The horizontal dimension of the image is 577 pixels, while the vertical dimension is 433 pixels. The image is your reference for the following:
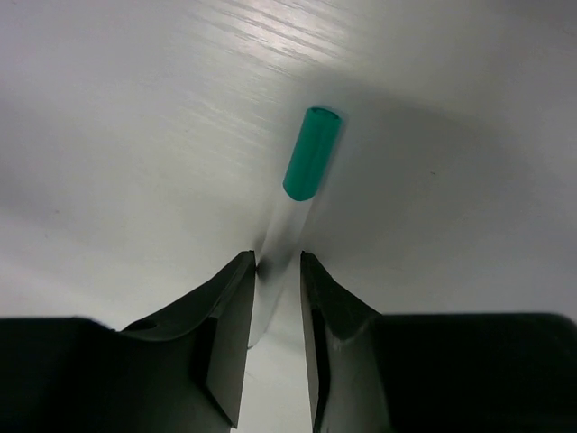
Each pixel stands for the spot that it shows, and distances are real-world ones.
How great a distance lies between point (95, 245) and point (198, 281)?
54mm

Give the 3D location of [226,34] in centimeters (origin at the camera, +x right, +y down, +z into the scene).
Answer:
(-2.0, -5.6, 10.9)

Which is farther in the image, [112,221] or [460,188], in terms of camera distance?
[112,221]

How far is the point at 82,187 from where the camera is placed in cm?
15.3

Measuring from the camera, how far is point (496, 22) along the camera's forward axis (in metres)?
0.093

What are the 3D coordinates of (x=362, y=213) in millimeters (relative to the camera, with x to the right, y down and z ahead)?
(26, -1, 131)

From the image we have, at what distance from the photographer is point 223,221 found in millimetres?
146

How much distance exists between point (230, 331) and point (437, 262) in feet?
0.277

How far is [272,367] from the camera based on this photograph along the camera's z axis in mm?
192

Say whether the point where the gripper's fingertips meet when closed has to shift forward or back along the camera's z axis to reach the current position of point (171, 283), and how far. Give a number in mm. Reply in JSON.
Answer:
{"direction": "forward", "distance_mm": 24}

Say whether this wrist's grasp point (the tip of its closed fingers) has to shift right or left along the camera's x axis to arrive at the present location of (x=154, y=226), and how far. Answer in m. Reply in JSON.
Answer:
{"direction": "left", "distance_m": 0.054}

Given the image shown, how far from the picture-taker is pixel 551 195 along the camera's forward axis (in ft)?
0.373

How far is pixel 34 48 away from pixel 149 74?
44 mm

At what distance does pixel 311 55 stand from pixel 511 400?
0.102 meters

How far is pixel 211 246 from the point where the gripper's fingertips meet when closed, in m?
0.030

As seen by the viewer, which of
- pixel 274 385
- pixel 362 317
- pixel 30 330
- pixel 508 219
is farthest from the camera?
pixel 274 385

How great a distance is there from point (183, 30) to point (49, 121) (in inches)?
2.82

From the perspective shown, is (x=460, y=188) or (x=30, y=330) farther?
(x=460, y=188)

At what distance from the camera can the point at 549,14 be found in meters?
0.090

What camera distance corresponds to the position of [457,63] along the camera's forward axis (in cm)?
10.0

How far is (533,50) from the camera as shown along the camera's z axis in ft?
0.311

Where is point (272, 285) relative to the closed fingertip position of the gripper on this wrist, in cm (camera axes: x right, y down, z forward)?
(-0.2, 1.2, 1.0)

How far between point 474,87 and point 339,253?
0.246 feet

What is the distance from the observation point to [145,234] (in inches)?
6.30

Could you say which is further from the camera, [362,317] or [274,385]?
[274,385]

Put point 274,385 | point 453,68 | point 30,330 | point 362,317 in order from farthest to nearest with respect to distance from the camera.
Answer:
point 274,385 > point 453,68 > point 362,317 > point 30,330

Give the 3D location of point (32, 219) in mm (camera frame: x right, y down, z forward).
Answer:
(-126, 1, 171)
